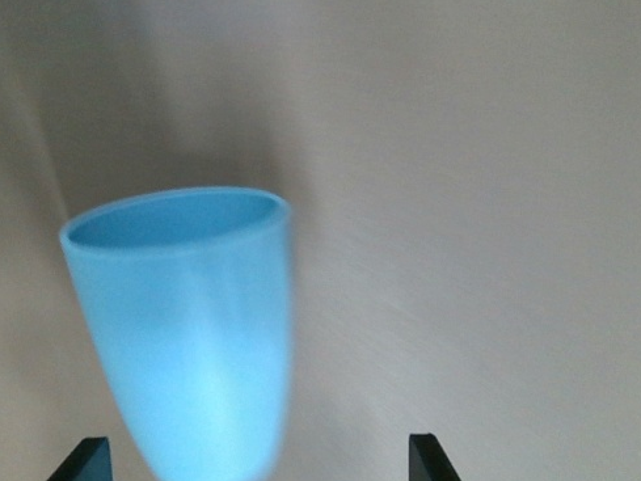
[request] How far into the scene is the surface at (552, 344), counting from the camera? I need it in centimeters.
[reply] 25.9 cm.
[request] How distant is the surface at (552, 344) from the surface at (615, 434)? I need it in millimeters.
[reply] 71 mm.
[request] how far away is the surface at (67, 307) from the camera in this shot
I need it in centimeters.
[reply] 22.0 cm.
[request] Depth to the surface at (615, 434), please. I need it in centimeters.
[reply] 27.8 cm.
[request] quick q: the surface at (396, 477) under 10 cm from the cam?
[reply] Nope.
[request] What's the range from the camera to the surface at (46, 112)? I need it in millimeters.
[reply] 201 mm.
